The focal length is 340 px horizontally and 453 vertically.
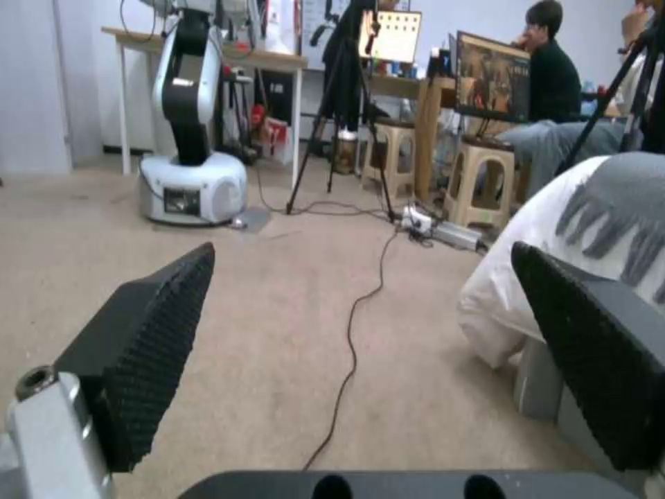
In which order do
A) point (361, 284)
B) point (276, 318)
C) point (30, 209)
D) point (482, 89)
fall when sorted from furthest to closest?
point (482, 89)
point (30, 209)
point (361, 284)
point (276, 318)

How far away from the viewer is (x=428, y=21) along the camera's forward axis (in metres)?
3.849

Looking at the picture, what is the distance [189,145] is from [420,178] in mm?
1841

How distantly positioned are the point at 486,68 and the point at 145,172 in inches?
76.87

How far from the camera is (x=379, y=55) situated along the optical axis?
3033mm

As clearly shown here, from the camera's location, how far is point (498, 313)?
35.19 inches

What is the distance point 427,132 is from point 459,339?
186.7 centimetres

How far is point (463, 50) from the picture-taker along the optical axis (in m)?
1.982

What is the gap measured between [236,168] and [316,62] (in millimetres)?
2297

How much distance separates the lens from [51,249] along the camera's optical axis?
4.432ft

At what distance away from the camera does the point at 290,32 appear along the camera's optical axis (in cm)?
235.1

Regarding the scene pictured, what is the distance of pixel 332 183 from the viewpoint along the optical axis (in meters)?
2.847

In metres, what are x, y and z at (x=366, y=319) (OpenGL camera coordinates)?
(0.115, -0.187, -1.190)

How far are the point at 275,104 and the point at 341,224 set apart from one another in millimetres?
2135

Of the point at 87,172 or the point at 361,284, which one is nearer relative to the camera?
the point at 361,284

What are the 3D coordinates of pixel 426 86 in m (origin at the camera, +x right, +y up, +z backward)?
(0.743, 0.981, -2.713)

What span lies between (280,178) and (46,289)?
5.990ft

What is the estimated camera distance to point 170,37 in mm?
1712

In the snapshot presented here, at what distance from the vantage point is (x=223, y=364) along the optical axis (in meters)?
0.923

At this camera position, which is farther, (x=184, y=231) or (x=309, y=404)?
(x=184, y=231)

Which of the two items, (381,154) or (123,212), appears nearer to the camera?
(123,212)

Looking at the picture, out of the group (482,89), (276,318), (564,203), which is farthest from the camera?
(482,89)

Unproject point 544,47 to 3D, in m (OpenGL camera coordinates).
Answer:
(1.472, 1.058, -2.349)
